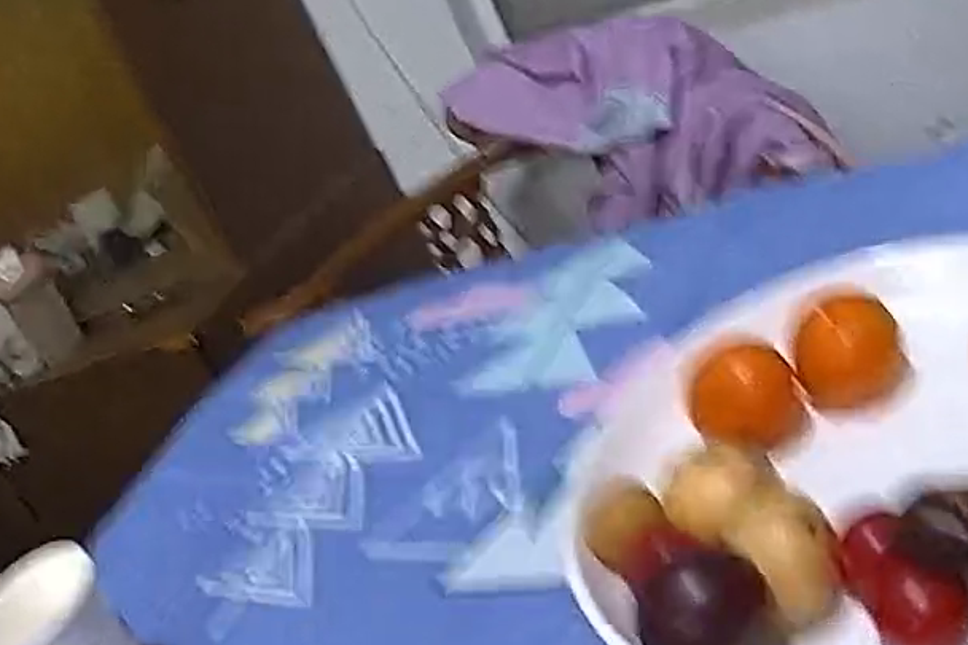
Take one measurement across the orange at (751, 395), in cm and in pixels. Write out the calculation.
Actual span ≈ 4.5 cm
Opposite edges: (688, 395), (801, 395)
Span in the image = 801 − 688 = 113 px
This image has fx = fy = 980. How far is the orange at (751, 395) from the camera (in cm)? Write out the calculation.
Depth = focal length × actual span / span in the image = 980 × 4.5 / 113 = 39.0 cm
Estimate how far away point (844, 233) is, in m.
0.51
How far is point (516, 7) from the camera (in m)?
1.49
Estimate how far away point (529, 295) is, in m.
0.61
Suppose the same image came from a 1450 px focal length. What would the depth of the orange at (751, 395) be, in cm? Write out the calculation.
Depth = focal length × actual span / span in the image = 1450 × 4.5 / 113 = 57.7 cm
